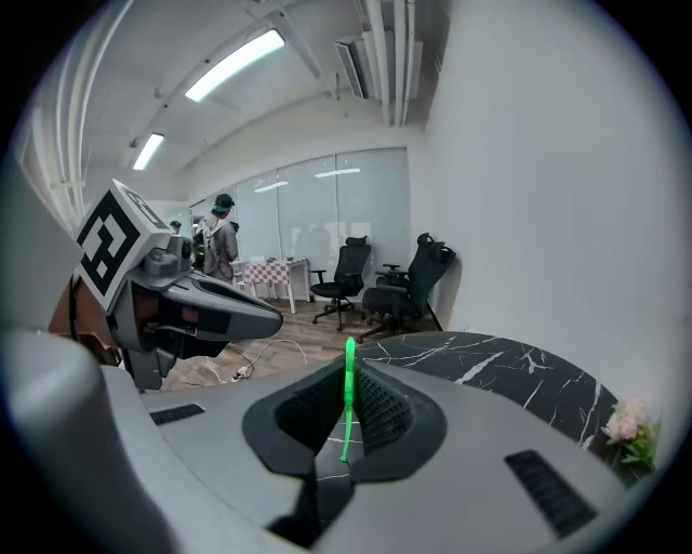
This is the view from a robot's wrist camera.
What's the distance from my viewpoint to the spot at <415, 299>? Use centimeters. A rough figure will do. 153 cm
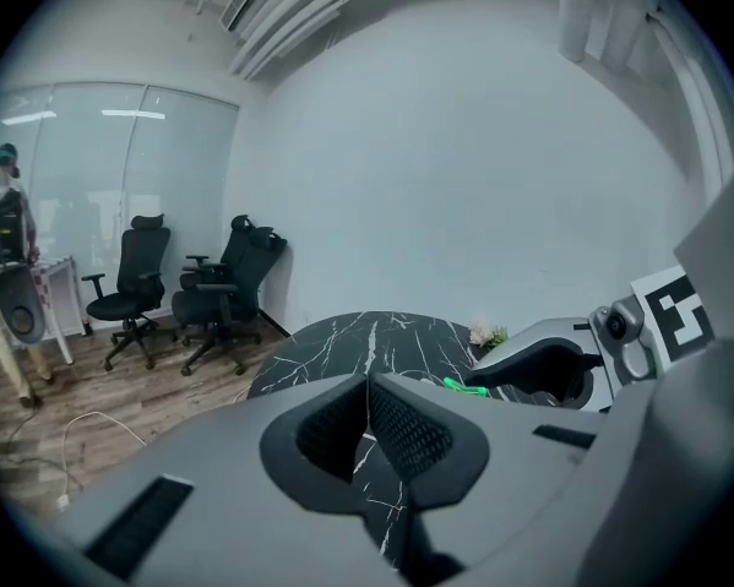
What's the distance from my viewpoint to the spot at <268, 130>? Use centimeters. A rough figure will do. 136 cm
